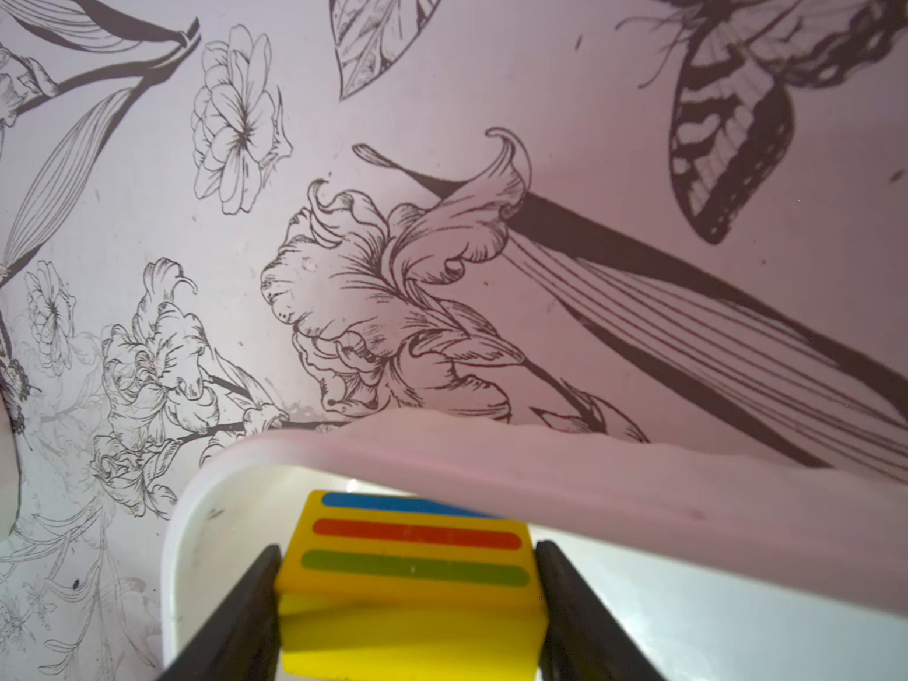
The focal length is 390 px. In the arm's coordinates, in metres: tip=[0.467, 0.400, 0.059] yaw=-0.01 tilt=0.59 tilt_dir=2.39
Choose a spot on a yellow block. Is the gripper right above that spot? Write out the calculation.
Yellow block: at (403, 642)
Spot straight below the gripper: (409, 567)
Offset right in the picture ≈ 0.006 m
Offset up in the picture ≈ -0.005 m
Picture right, in the arm's axes = (cos(yaw), sin(yaw)) = (cos(-0.01), sin(-0.01)) = (1.000, -0.010)
Picture up, in the arm's axes = (-sin(yaw), cos(yaw)) = (0.010, 1.000)
Move = offset right × picture right + offset up × picture up = 0.006 × (1.000, -0.010) + (-0.005) × (0.010, 1.000) = (0.006, -0.005) m
Goal = tip + move = (0.467, 0.400) + (0.006, -0.005) = (0.473, 0.395) m
Length of the move = √(0.006² + (-0.005)²) = 0.008 m
Lined up (within 0.02 m)? 0.008 < 0.02, so yes
